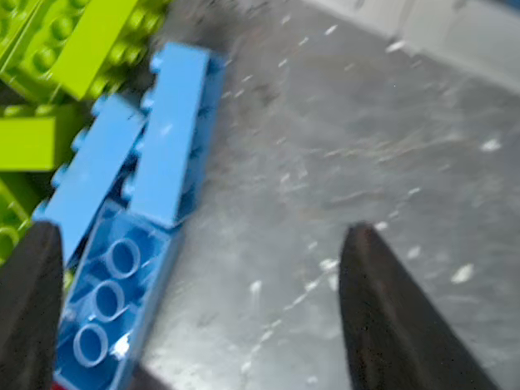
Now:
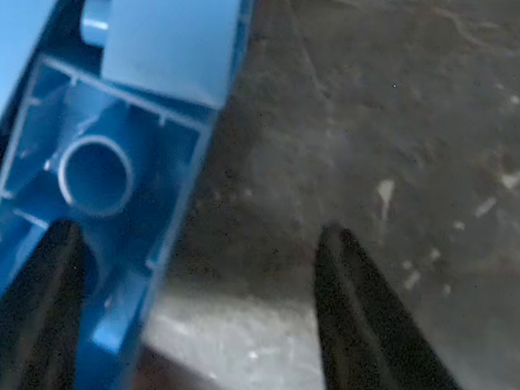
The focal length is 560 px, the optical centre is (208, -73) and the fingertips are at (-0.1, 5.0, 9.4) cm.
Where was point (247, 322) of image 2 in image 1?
[187, 352]
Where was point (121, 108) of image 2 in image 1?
[135, 229]
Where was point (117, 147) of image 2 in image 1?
[132, 245]
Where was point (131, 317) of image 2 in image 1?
[129, 333]
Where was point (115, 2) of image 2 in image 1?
[136, 180]
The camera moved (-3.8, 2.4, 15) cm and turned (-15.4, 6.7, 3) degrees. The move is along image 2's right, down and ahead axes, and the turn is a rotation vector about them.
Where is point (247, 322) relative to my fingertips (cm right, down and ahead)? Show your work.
Match in image 1: (187, 352)
Lens distortion: small, but non-square pixels can throw off triangulation
Depth ~ 11.2 cm
Right of the camera ~ 0.8 cm
Down from the camera ~ 7.4 cm
From the fingertips = (right, down, depth) - fingertips = (0.8, 7.4, 11.2) - (-0.1, 5.0, 9.4) = (0.9, 2.4, 1.8) cm
Between the fingers? no
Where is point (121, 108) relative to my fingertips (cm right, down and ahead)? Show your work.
Match in image 1: (135, 229)
Lens distortion: small, but non-square pixels can throw off triangulation
Depth ~ 9.9 cm
Right of the camera ~ -1.5 cm
Down from the camera ~ 3.0 cm
From the fingertips = (right, down, depth) - fingertips = (-1.5, 3.0, 9.9) - (-0.1, 5.0, 9.4) = (-1.4, -2.0, 0.5) cm
Between the fingers? maybe
